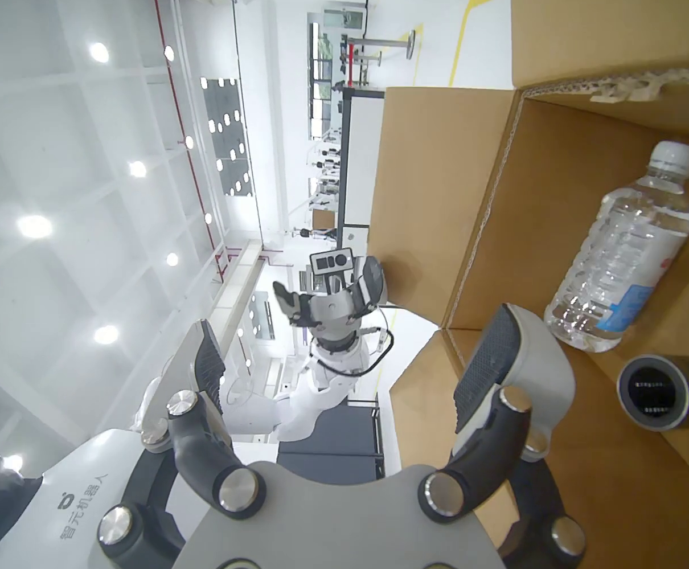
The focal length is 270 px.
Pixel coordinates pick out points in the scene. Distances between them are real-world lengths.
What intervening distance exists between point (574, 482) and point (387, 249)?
277mm

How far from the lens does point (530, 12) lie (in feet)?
0.523

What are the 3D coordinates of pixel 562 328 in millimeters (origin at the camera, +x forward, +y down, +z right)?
(266, 46, 213)

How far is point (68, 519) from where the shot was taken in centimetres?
27.7

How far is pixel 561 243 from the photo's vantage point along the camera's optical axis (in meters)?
0.259

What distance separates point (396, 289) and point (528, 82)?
24.6cm

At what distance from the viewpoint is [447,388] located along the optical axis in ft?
0.915

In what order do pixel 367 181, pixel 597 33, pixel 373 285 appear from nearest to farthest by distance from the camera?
1. pixel 597 33
2. pixel 373 285
3. pixel 367 181

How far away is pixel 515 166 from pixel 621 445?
0.802 feet

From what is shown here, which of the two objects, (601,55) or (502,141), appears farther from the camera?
(502,141)

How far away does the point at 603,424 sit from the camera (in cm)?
22.5

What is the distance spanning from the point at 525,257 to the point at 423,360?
0.161 meters

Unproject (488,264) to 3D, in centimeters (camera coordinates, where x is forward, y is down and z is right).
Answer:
(27.3, -1.6, 14.1)

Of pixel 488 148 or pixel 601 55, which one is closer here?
pixel 601 55

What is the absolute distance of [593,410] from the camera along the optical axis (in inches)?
9.29

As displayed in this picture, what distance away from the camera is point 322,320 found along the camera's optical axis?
1.191ft

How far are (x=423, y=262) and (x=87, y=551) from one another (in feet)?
1.577

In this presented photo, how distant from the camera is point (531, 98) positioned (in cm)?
20.3

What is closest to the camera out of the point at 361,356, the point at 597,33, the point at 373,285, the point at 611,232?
the point at 597,33

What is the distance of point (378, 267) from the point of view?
0.328 m

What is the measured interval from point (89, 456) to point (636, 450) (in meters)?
0.624

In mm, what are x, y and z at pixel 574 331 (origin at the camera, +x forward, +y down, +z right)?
(256, 46, 217)

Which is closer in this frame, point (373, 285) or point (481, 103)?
point (481, 103)
